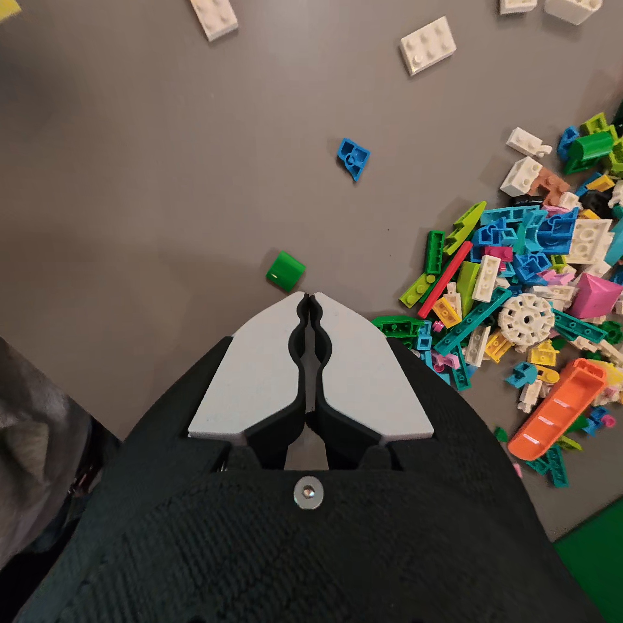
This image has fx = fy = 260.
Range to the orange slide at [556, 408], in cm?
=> roughly 15.9 cm
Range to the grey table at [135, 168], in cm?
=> roughly 13.5 cm
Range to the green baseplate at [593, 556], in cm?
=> roughly 16.7 cm
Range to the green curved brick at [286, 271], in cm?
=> roughly 14.2 cm
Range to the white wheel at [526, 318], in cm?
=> roughly 14.7 cm
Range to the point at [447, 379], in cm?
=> roughly 15.4 cm
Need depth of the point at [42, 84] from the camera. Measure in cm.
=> roughly 12.7 cm
